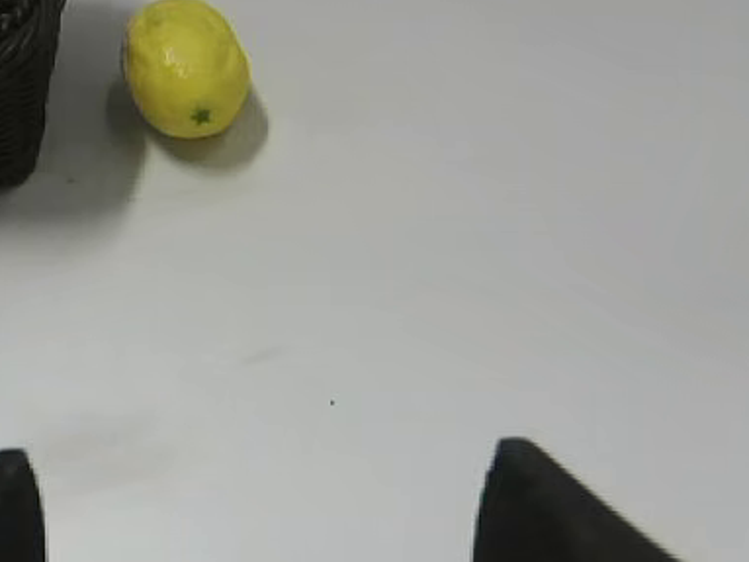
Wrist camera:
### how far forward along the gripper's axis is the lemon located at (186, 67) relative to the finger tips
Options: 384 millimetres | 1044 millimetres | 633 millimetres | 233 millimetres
384 millimetres

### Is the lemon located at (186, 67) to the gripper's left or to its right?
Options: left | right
left

